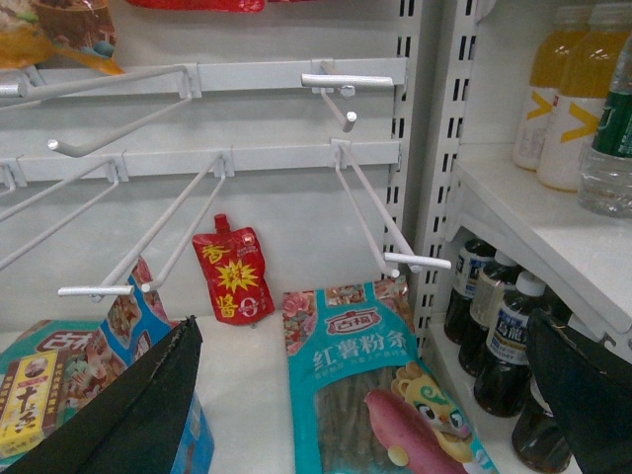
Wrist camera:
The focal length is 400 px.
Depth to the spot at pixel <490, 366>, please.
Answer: From where the picture was taken, the spot at pixel <490, 366> is about 51.6 cm away.
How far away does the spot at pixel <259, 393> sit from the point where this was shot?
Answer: The spot at pixel <259, 393> appears at a camera distance of 50.8 cm.
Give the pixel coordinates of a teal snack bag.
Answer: <380, 395>
